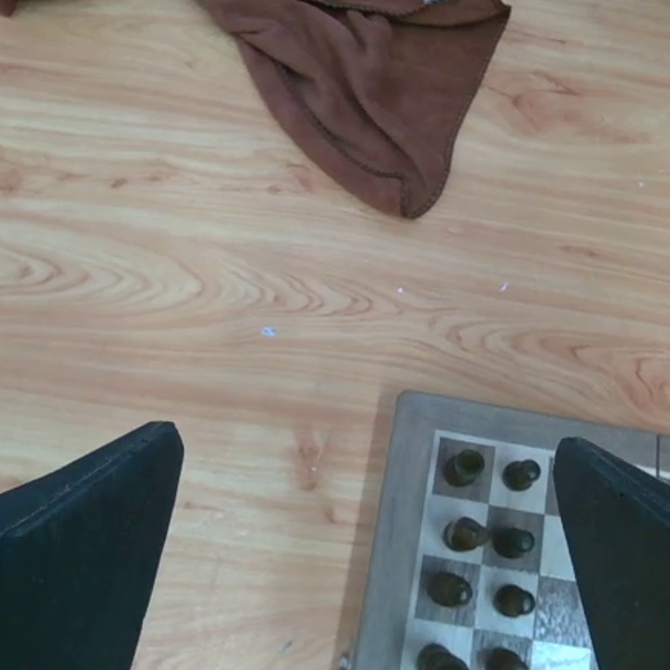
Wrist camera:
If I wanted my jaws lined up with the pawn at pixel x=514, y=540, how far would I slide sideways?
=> 0.070 m right
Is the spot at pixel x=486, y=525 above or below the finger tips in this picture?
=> below
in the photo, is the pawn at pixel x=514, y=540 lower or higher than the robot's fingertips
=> lower
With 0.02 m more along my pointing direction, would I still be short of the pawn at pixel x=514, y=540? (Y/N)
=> Y
